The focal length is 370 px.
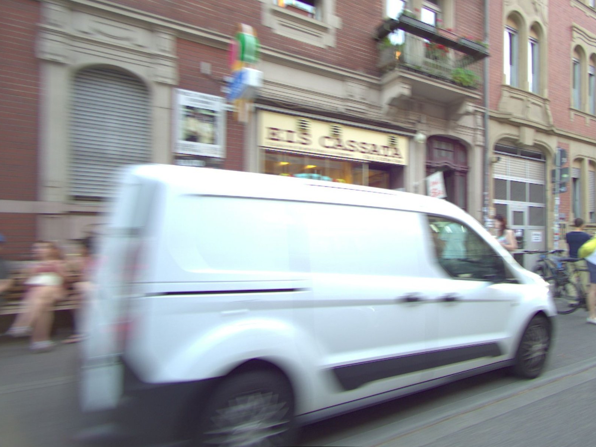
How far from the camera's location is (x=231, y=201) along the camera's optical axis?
7.27ft

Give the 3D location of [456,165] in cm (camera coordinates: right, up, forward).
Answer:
(408, 142, 922)

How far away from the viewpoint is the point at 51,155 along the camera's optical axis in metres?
5.25

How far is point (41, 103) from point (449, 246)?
5.53 m

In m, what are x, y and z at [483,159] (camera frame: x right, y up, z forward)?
(4.88, 1.62, 9.36)

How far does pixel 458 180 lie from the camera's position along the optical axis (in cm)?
964

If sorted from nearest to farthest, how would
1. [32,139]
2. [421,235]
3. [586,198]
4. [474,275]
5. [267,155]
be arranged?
[421,235]
[474,275]
[32,139]
[267,155]
[586,198]

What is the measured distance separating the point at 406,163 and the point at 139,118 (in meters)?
5.47

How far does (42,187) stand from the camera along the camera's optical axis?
5.19 meters

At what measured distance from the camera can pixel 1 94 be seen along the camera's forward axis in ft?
16.5

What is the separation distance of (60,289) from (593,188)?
1570 cm

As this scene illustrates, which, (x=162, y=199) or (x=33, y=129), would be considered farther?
(x=33, y=129)

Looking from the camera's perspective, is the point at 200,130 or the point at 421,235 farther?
the point at 200,130

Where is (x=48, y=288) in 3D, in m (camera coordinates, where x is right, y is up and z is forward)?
(-3.05, -0.76, 4.71)

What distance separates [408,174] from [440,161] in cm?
139

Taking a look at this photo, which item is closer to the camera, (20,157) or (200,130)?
(20,157)

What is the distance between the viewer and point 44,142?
5.18m

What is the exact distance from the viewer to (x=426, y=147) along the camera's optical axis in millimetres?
8819

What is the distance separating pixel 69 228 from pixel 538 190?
12418 mm

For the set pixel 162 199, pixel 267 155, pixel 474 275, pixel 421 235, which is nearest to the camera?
pixel 162 199

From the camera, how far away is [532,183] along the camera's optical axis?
11.1 m

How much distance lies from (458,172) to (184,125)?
695 centimetres

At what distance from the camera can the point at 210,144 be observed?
6.24 metres
